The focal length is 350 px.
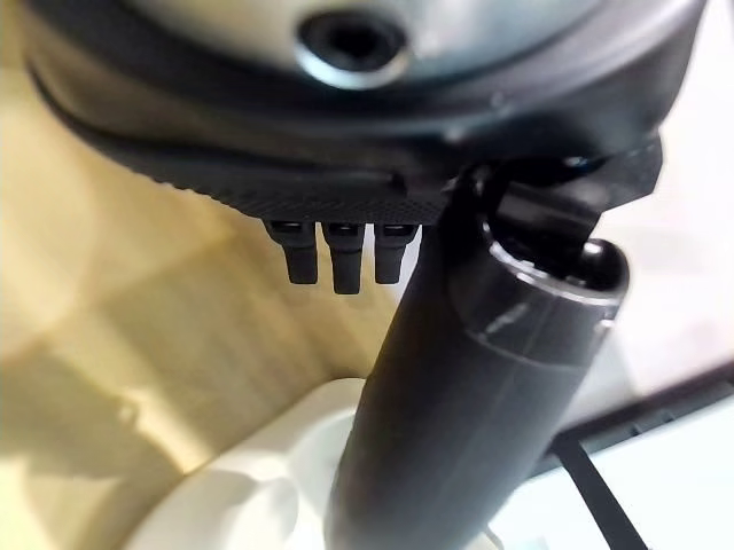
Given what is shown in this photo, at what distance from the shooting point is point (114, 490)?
0.383ft

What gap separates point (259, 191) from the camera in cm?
6.3

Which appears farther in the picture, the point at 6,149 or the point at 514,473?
the point at 6,149

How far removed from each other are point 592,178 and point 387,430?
59 millimetres

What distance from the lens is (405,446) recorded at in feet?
0.229

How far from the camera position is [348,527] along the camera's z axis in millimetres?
89

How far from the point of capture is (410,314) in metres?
0.067

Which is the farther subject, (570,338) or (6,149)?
(6,149)

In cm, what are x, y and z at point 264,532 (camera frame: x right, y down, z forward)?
(-5.0, 10.2, 14.5)

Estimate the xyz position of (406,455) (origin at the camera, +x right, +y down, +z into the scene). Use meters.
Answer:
(0.005, 0.034, 0.070)

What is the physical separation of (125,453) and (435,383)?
12.7 centimetres

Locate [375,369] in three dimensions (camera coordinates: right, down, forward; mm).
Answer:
(-2, 18, 78)

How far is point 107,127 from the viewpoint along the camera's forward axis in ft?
0.167

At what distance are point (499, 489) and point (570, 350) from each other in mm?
37

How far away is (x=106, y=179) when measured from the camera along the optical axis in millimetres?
147

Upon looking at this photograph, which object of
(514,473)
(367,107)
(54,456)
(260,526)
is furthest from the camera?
(260,526)

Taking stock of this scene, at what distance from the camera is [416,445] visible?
68 mm

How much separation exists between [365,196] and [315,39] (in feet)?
0.097

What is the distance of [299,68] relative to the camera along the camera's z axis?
43mm

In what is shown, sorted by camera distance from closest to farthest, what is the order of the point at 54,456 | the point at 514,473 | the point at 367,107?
the point at 367,107, the point at 514,473, the point at 54,456

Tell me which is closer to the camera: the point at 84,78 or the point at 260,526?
the point at 84,78

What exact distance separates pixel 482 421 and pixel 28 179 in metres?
0.169

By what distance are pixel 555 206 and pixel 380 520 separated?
77 millimetres
